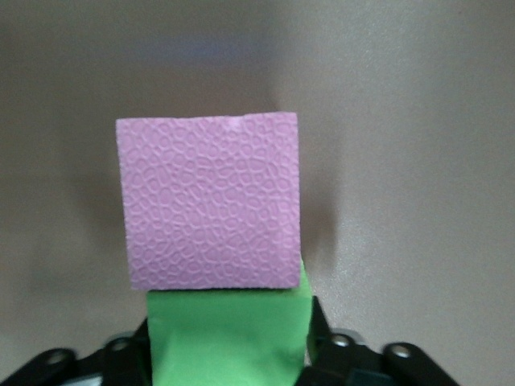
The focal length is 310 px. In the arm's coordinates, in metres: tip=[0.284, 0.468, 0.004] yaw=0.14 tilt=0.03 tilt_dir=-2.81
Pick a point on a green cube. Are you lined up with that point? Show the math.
Green cube: pixel (230, 330)
Where the gripper would land: (238, 307)
Gap right in the picture ≈ 0.003 m
Gap up in the picture ≈ 0.019 m, after correcting for the viewing angle (in raw pixels, the point is below the landing spot)
Picture right, in the arm's axes = (cos(yaw), sin(yaw)) = (cos(0.14), sin(0.14)) = (0.990, 0.140)
Picture up, in the arm's axes = (-sin(yaw), cos(yaw)) = (-0.140, 0.990)
Move = gap right × picture right + gap up × picture up = 0.003 × (0.990, 0.140) + 0.019 × (-0.140, 0.990) = (0.000, 0.019) m
Goal = tip + move = (0.284, 0.468) + (0.000, 0.019) = (0.284, 0.487) m
Length of the move = √(0.000² + 0.019²) = 0.019 m
Lined up (within 0.02 m)? 0.019 < 0.02, so yes
